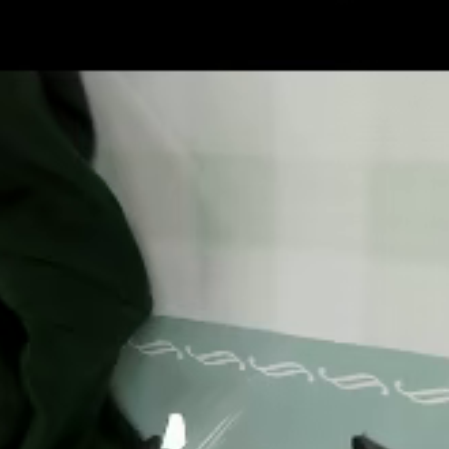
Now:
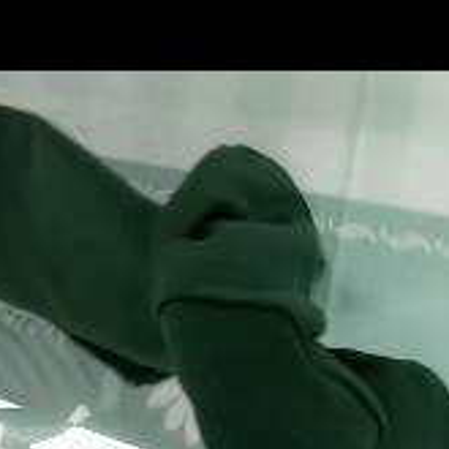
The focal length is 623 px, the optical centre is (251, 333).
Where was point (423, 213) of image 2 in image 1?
[177, 315]
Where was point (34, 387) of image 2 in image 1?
out of view
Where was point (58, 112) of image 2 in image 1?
out of view
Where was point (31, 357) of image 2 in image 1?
out of view
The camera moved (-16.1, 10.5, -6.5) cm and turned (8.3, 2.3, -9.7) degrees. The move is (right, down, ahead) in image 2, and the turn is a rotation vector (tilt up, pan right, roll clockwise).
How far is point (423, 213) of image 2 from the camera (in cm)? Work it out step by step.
Match in image 1: (177, 315)
Lens distortion: small
Without the rotation = (177, 315) rotated by (-8.3, -2.3, 9.7) degrees = (148, 391)
Parallax in x = 148 − 423 = -275 px
Pixels from centre = 148 − 251 = -103 px
Depth = (focal length × move right − pixels from centre × move ahead) ÷ parallax = (623 × (-16.1) − (-103) × (-6.5)) ÷ (-275) = (-10030.3 − 669.5) ÷ (-275) = -10699.8 ÷ (-275) = 38.9 cm
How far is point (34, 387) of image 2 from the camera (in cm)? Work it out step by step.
Match in image 1: out of view, so can't triangulate
Estimated depth ≈ 56.2 cm
